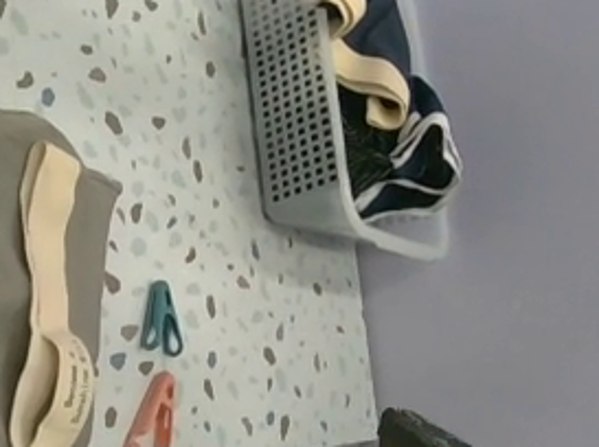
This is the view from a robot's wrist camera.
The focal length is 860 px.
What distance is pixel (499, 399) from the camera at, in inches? 36.5 in, roughly.
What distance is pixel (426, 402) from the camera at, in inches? 38.0 in, roughly.
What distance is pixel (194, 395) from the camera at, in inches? 26.5 in, roughly.
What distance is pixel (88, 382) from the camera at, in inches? 20.2 in, roughly.
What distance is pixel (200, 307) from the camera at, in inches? 27.9 in, roughly.
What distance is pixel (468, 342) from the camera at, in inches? 37.6 in, roughly.
